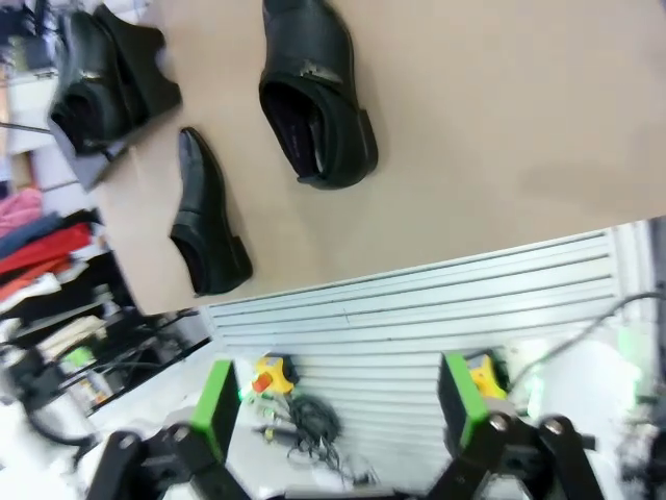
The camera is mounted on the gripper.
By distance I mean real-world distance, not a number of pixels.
The estimated distance from the spot at pixel (x=591, y=401) to the spot at pixel (x=154, y=163) is 33.6 in.
The estimated distance from the spot at pixel (x=553, y=382) to the spot at pixel (x=574, y=303) is 4.6 in.
The estimated distance from the spot at pixel (x=578, y=205) to the spot at pixel (x=9, y=270) is 85.4 in.
The spot at pixel (x=591, y=401) is at a depth of 16.2 in.
